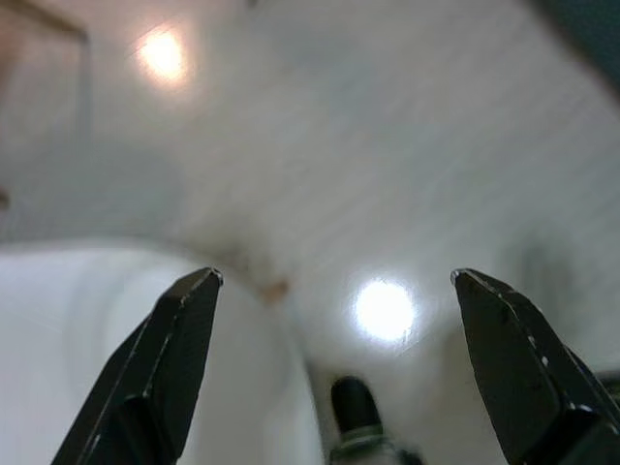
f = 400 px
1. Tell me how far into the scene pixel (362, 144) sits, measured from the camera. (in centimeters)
around 74.9 cm
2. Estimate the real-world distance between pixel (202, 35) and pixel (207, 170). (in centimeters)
around 28.2 cm
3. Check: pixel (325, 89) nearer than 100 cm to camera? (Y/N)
Y
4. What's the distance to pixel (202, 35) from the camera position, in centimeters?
around 79.9 cm
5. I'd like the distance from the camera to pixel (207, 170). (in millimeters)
around 777 mm
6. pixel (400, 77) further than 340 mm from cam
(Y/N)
Y
